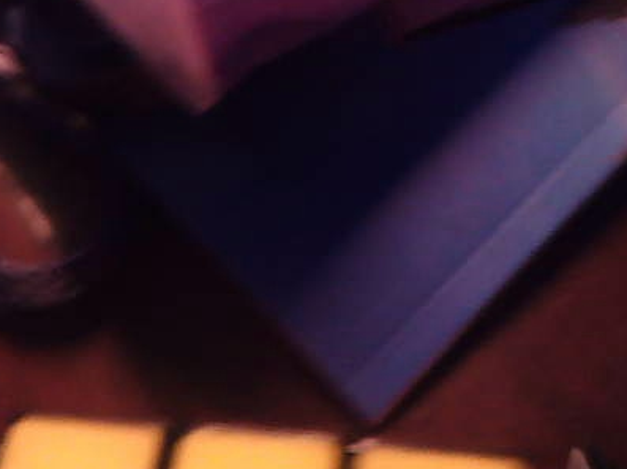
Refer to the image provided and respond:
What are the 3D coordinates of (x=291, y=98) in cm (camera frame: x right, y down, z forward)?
(-0.5, -3.0, 15.6)

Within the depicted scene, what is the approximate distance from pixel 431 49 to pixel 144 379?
0.298 feet

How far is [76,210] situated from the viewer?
162mm

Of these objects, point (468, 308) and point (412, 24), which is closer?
point (468, 308)

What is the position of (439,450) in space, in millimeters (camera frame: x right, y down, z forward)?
(23, 39, 131)

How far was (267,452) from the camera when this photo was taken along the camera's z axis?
0.078 m

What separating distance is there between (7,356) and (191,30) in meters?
0.077

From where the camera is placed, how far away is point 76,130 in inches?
6.33

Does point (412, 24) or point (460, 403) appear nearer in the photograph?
point (460, 403)

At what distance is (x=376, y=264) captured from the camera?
0.462 feet

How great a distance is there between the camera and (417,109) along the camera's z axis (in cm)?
15.1

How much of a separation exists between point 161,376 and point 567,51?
0.353 feet

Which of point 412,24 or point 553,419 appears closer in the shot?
point 553,419

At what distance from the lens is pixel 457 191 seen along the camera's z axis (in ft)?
0.470

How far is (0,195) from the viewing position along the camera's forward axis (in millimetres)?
168

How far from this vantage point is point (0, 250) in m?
0.162

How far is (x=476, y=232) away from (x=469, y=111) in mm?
27

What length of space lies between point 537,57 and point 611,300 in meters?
0.054

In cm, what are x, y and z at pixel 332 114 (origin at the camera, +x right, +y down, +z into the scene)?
(0.4, -2.6, 15.3)

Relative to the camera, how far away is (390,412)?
5.32 inches

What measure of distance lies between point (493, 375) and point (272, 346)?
1.68 inches
